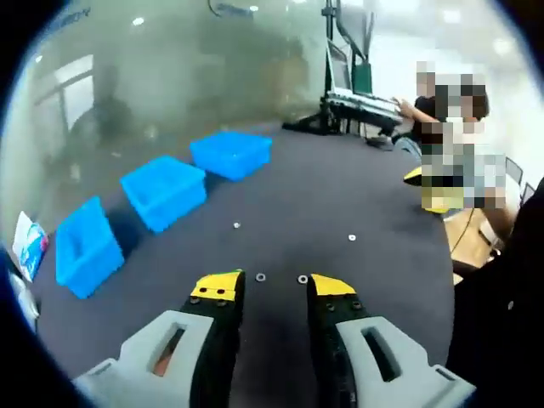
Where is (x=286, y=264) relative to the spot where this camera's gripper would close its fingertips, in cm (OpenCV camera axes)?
(1.2, 2.5, 6.8)

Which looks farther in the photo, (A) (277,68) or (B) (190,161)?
(A) (277,68)

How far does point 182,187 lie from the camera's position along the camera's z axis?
9.29 inches

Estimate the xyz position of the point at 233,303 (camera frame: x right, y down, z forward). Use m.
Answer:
(-0.020, 0.049, 0.070)

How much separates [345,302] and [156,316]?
18.2cm

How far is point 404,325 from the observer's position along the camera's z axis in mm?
113

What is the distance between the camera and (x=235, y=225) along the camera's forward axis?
0.788 feet

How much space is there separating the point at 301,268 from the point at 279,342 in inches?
3.45

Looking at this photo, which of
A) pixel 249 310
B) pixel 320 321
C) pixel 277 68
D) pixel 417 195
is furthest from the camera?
pixel 277 68

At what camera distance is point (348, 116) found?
0.605 meters

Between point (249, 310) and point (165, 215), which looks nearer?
point (249, 310)

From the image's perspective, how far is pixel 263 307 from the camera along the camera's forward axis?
150 mm

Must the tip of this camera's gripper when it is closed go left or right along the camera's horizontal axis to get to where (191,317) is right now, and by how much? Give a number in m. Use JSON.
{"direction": "left", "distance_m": 0.032}

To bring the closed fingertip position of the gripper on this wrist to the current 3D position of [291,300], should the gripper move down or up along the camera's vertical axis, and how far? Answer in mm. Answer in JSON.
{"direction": "down", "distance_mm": 51}

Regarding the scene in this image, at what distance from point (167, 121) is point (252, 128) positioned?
0.342 metres

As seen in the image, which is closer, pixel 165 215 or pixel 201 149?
pixel 165 215

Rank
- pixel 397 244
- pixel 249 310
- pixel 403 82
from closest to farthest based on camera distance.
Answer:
1. pixel 249 310
2. pixel 397 244
3. pixel 403 82

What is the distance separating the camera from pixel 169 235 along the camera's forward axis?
22.1cm

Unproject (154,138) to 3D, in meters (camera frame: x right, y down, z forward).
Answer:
(-0.359, -0.169, 0.415)

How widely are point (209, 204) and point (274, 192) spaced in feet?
0.366

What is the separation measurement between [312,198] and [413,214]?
19.3cm

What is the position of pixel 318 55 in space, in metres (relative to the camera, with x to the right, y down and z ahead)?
(0.275, -0.961, 0.924)

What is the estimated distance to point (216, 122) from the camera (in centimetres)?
58.9

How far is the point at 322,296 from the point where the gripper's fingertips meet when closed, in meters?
0.052

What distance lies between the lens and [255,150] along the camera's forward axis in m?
0.353

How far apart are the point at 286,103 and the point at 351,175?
2.194 feet

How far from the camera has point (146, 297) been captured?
13.9cm
